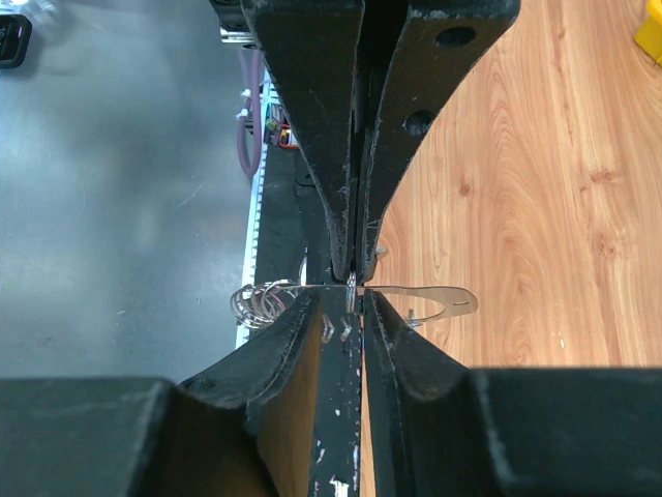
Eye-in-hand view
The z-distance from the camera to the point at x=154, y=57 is 57.5 cm.
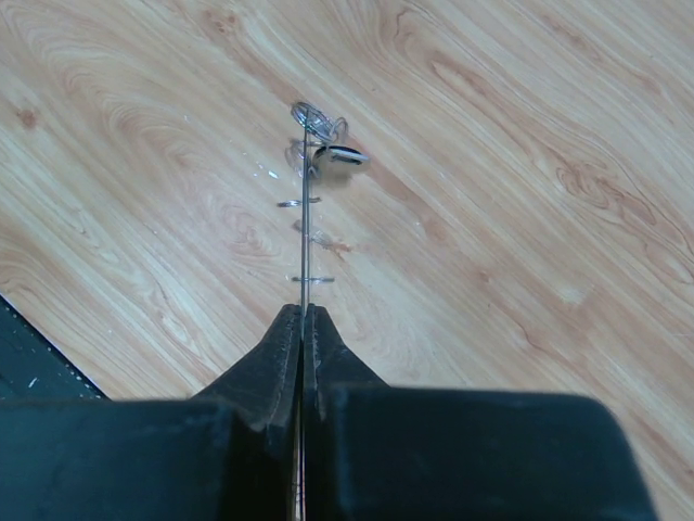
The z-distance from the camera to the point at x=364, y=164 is 35.4 cm.
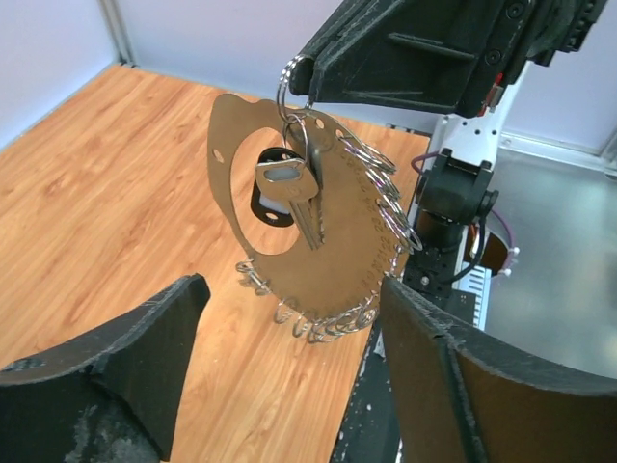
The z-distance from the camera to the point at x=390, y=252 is 15.4 cm.
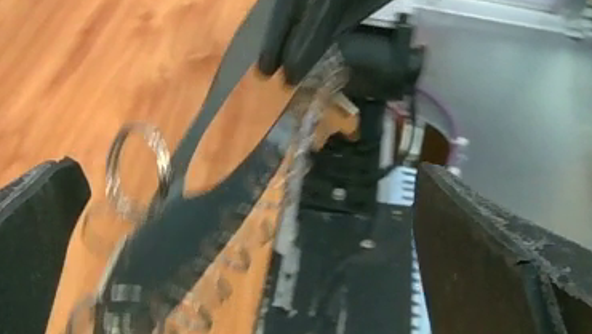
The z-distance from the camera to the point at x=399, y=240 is 60.7 cm.
